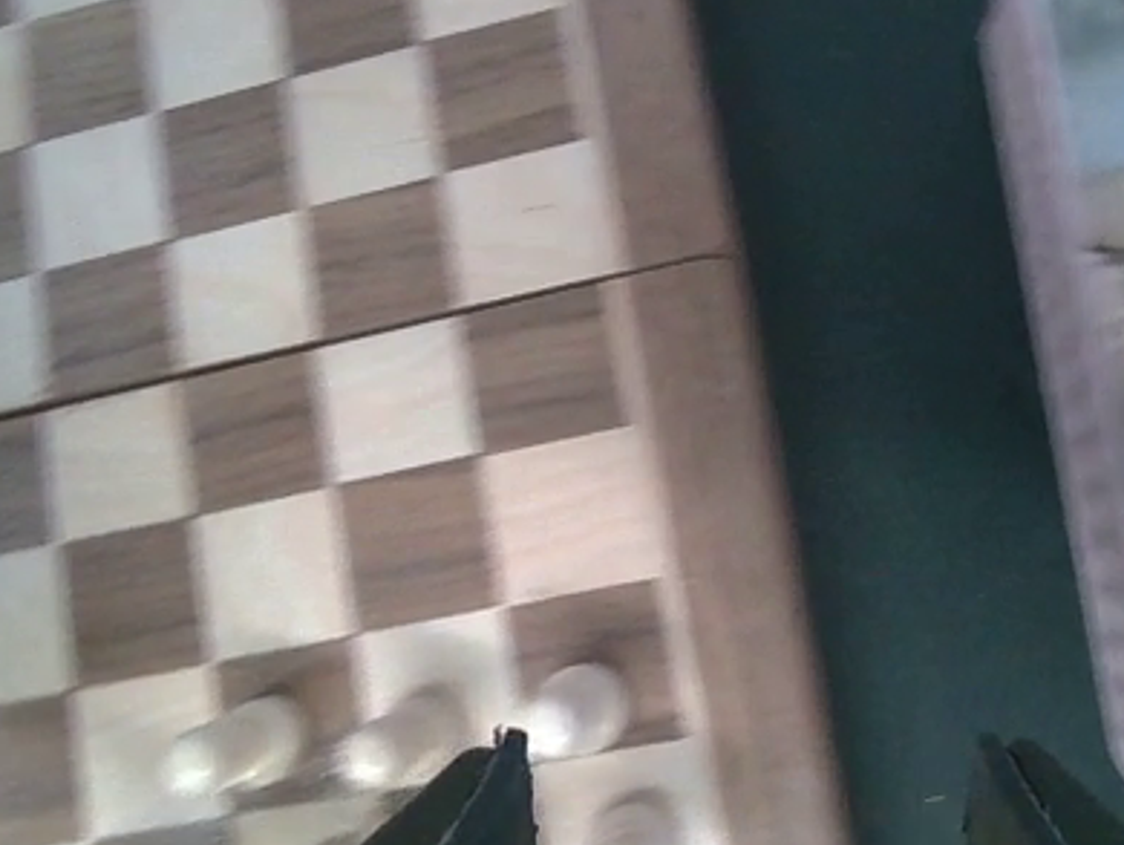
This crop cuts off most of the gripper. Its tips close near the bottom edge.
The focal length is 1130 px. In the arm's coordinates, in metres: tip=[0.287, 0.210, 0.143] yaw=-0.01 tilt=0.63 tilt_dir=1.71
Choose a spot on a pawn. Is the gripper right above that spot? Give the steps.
Pawn: at (252, 748)
Spot straight below the gripper: (816, 700)
Error right in the picture ≈ -0.101 m
Error up in the picture ≈ -0.009 m
Picture right, in the arm's axes = (cos(yaw), sin(yaw)) = (cos(-0.01), sin(-0.01)) = (1.000, -0.010)
Picture up, in the arm's axes = (-sin(yaw), cos(yaw)) = (0.010, 1.000)
Move = error right × picture right + error up × picture up = -0.101 × (1.000, -0.010) + (-0.009) × (0.010, 1.000) = (-0.101, -0.008) m
New position = tip + move = (0.287, 0.210) + (-0.101, -0.008) = (0.186, 0.202) m
Distance to move = √((-0.101)² + (-0.008)²) = 0.101 m
Lined up (within 0.02 m)? 0.101 ≥ 0.02, so no
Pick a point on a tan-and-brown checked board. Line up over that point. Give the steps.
Tan-and-brown checked board: at (278, 335)
Spot straight below the gripper: (816, 700)
Error right in the picture ≈ -0.108 m
Error up in the picture ≈ 0.071 m
Picture right, in the arm's axes = (cos(yaw), sin(yaw)) = (cos(-0.01), sin(-0.01)) = (1.000, -0.010)
Picture up, in the arm's axes = (-sin(yaw), cos(yaw)) = (0.010, 1.000)
Move = error right × picture right + error up × picture up = -0.108 × (1.000, -0.010) + 0.071 × (0.010, 1.000) = (-0.107, 0.072) m
New position = tip + move = (0.287, 0.210) + (-0.107, 0.072) = (0.180, 0.282) m
Distance to move = √((-0.107)² + 0.072²) = 0.129 m
Lined up to begin with (within 0.02 m)? 0.129 ≥ 0.02, so no
